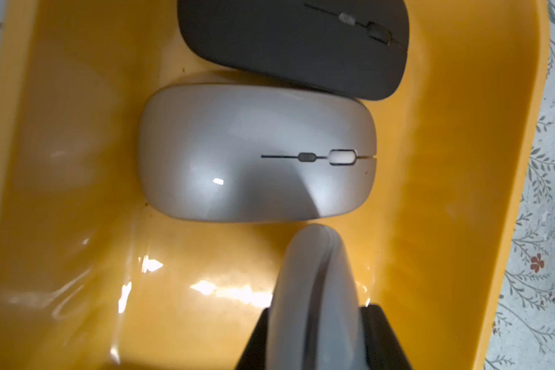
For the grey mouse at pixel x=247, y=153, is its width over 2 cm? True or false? True
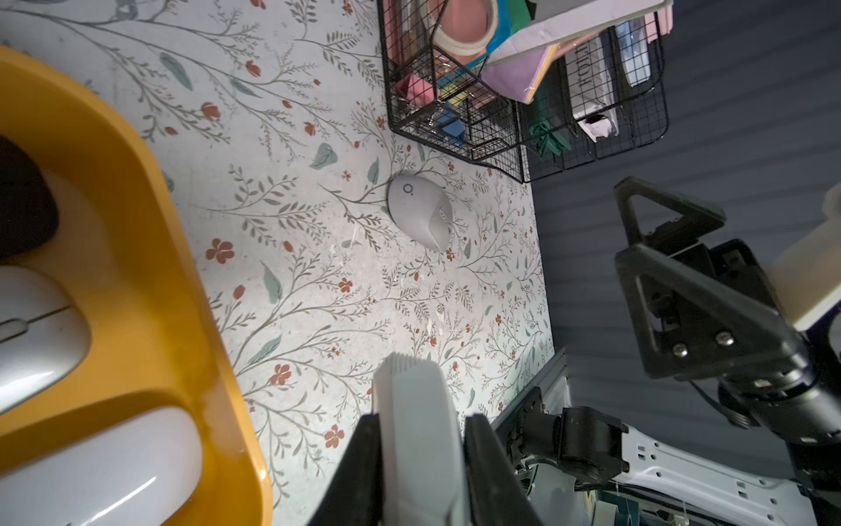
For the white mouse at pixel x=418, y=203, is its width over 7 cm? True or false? True
